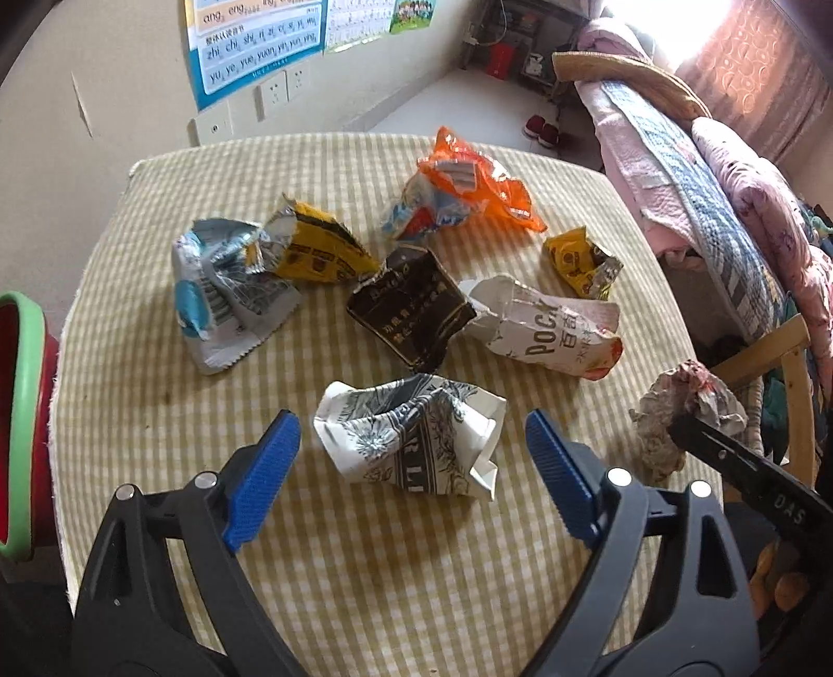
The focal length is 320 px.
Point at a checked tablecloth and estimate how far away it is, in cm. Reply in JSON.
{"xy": [364, 578], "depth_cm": 11.8}
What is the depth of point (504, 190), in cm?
20.2
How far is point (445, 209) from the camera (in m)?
0.176
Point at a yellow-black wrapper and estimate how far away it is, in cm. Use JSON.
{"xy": [317, 247], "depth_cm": 16.4}
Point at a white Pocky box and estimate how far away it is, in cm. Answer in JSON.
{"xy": [547, 330], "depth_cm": 15.5}
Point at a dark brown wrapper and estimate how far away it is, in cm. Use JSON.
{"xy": [411, 312], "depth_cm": 15.8}
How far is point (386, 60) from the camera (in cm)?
83.7
